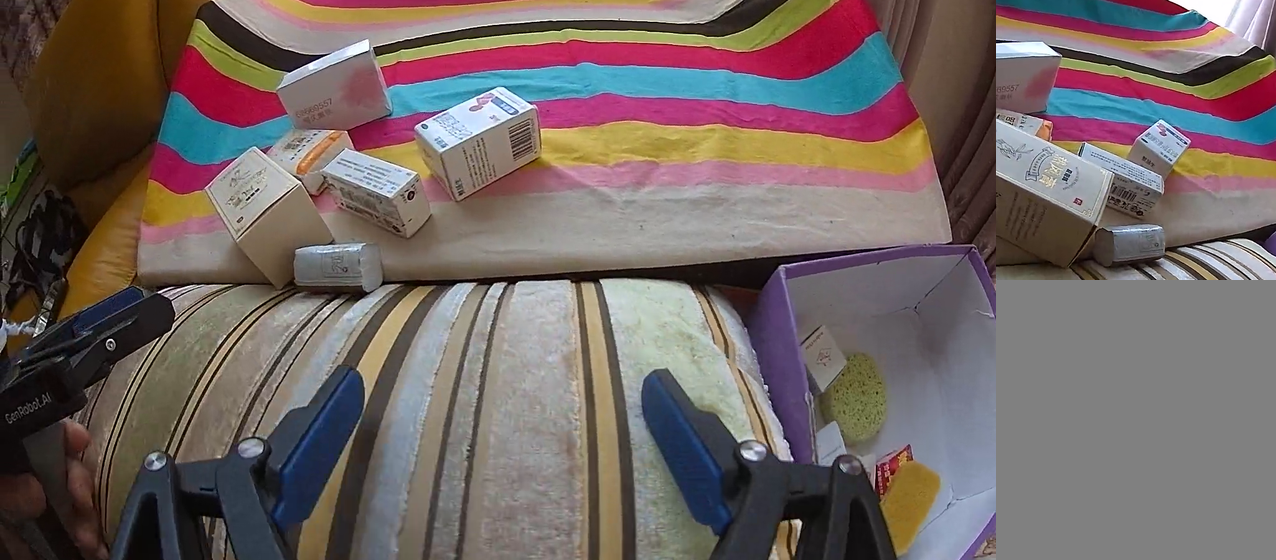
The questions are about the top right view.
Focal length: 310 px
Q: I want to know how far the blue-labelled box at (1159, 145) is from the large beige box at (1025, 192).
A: roughly 15.5 centimetres
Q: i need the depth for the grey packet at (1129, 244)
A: roughly 19.3 centimetres
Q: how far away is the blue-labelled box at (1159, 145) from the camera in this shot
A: roughly 28.3 centimetres
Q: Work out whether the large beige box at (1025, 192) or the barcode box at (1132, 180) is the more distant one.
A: the barcode box
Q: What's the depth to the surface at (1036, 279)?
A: roughly 15.5 centimetres
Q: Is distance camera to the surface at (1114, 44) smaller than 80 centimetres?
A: yep
